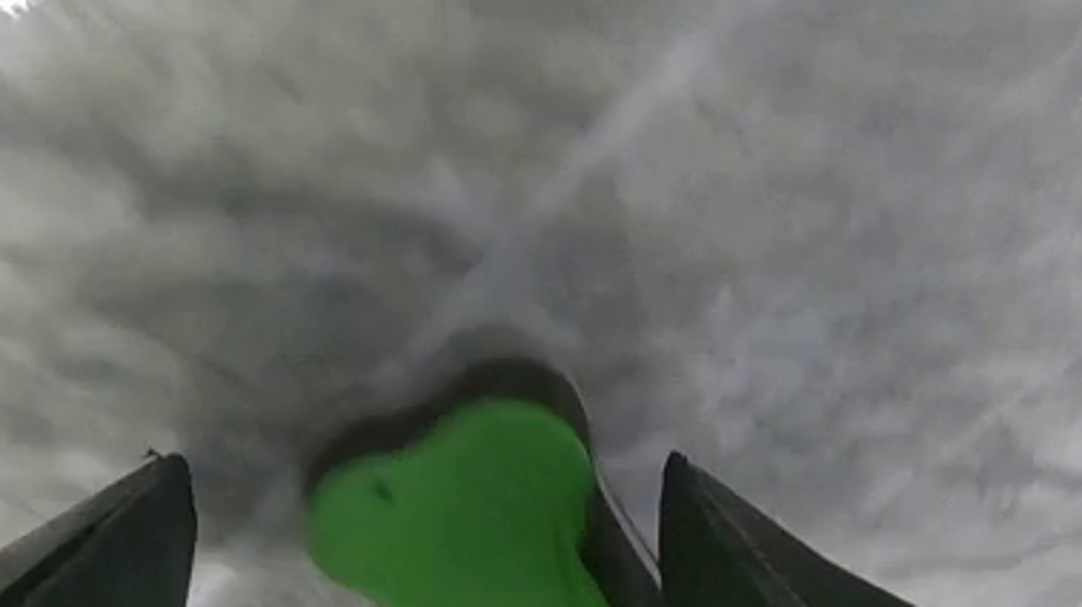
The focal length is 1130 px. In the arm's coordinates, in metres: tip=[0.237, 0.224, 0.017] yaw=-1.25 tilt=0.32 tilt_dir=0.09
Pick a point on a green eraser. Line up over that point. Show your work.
Green eraser: at (453, 528)
Where the gripper would land: (421, 491)
Gap right in the picture: about 0.003 m
Gap up in the picture: about 0.007 m, ignoring height (the point only appears below the landing spot because of the viewpoint)
Picture right, in the arm's axes = (cos(yaw), sin(yaw)) = (cos(-1.25), sin(-1.25)) = (0.315, -0.949)
Picture up, in the arm's axes = (-sin(yaw), cos(yaw)) = (0.949, 0.315)
Move = gap right * picture right + gap up * picture up = 0.003 * (0.315, -0.949) + 0.007 * (0.949, 0.315) = (0.008, -0.001) m
Goal = tip + move = (0.237, 0.224) + (0.008, -0.001) = (0.245, 0.223) m
Distance to move = sqrt(0.008^2 + (-0.001)^2) = 0.008 m
Lined up before the move (within 0.02 m)? 0.008 < 0.02, so yes
